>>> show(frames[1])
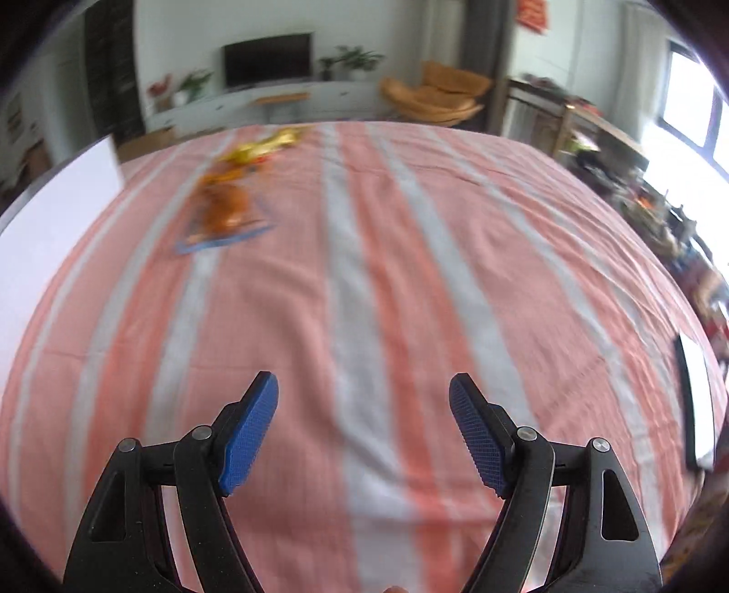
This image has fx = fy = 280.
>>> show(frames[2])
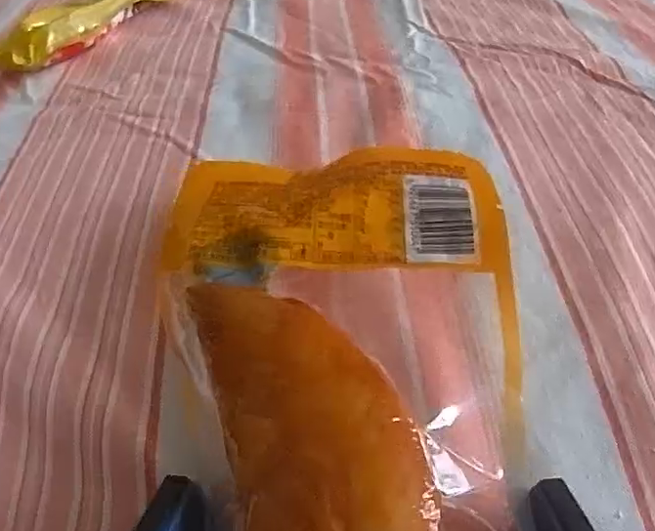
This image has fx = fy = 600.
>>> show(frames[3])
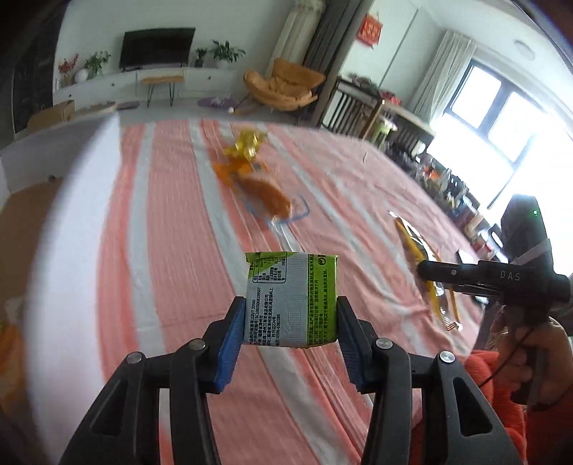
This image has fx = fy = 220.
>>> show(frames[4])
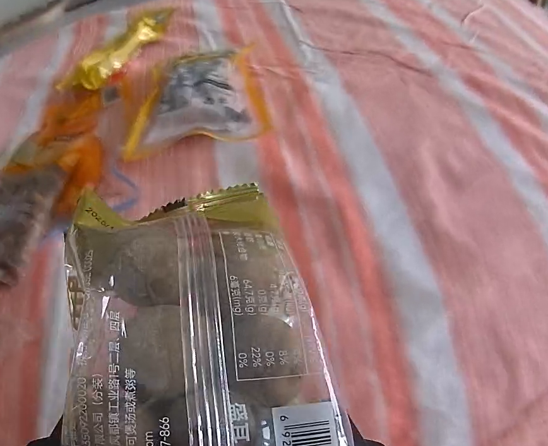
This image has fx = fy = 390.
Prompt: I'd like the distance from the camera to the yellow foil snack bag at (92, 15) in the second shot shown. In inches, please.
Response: About 11.4 inches.

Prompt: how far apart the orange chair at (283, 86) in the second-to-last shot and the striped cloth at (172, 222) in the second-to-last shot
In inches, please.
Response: Straight line: 87.3 inches.

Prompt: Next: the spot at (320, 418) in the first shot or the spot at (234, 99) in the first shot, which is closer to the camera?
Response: The spot at (320, 418) in the first shot is nearer.

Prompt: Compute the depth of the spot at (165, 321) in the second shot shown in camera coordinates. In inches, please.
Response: Somewhere near 6.2 inches.

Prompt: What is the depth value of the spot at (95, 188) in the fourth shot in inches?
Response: It's about 9.0 inches away.

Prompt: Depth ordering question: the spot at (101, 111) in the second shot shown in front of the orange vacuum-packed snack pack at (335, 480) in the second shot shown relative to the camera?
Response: No.

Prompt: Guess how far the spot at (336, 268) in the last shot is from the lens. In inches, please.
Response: Somewhere near 7.6 inches.

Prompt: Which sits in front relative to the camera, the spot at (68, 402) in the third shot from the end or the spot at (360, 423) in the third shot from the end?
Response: The spot at (360, 423) in the third shot from the end.

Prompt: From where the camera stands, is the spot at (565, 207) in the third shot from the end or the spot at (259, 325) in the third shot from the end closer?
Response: The spot at (259, 325) in the third shot from the end is in front.

